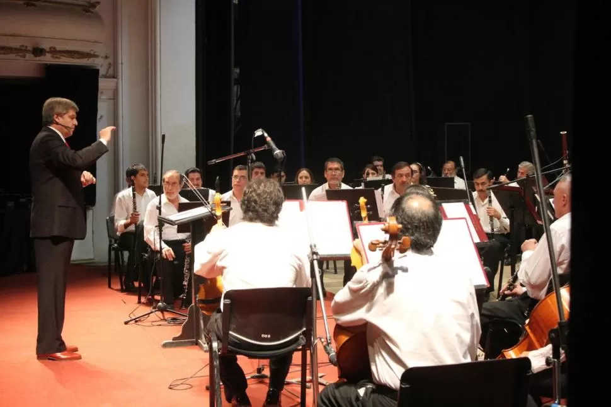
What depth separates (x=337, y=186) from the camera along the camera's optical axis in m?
7.58

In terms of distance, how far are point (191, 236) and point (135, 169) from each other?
2986 mm

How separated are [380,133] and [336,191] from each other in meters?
5.68

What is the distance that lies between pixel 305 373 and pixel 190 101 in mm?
6613

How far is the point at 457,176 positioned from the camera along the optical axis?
11.2 metres

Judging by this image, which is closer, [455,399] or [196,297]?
[455,399]

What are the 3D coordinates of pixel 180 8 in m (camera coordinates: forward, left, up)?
(9.31, 1.79, 2.79)

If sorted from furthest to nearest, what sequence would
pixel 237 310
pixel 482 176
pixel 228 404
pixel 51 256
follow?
pixel 482 176, pixel 51 256, pixel 228 404, pixel 237 310

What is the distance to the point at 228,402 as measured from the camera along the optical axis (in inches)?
142

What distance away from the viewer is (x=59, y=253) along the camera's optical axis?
4.41 metres

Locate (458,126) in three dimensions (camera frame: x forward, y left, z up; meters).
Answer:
(11.71, -2.76, 1.39)

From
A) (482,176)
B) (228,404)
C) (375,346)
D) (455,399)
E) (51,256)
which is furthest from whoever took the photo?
(482,176)

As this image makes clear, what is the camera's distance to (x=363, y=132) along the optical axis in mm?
11797

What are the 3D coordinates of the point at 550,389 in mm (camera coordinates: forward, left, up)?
(2865, -1078, -820)

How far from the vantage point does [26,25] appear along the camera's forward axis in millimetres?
9078

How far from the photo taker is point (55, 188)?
4.37 m

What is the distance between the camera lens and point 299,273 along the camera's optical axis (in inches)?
133

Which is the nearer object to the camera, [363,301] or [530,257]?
[363,301]

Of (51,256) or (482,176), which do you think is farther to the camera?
(482,176)

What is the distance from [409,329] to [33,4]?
8.70 meters

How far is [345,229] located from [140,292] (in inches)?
120

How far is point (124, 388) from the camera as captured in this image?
3941 mm

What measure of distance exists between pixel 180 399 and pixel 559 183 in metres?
2.49
